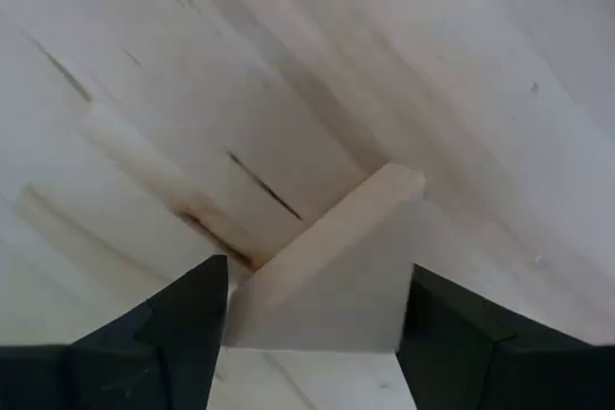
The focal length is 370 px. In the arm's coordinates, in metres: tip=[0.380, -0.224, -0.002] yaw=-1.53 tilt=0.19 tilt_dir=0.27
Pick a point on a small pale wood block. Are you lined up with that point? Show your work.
Small pale wood block: pixel (321, 302)
Spot straight below the gripper: (306, 269)
Error right in the image ≈ 0.002 m
Error up in the image ≈ 0.001 m
Image right, in the arm's axes = (cos(yaw), sin(yaw)) = (cos(-1.53), sin(-1.53)) = (0.041, -0.999)
Image up, in the arm's axes = (-sin(yaw), cos(yaw)) = (0.999, 0.041)
Move = error right × image right + error up × image up = 0.002 × (0.041, -0.999) + 0.001 × (0.999, 0.041) = (0.001, -0.002) m
Goal = tip + move = (0.380, -0.224) + (0.001, -0.002) = (0.381, -0.226) m
Length of the move = √(0.001² + (-0.002)²) = 0.002 m
Lined up (within 0.02 m)? 0.002 < 0.02, so yes
